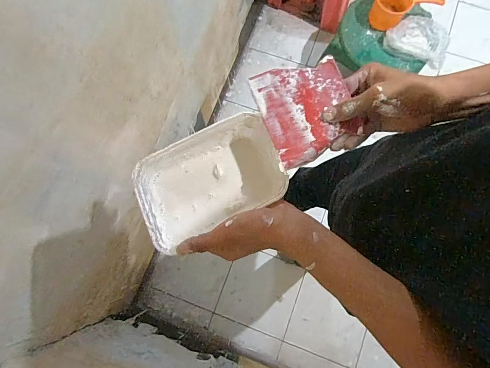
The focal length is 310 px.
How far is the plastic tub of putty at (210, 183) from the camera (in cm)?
37.9
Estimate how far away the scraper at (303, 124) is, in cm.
37.1
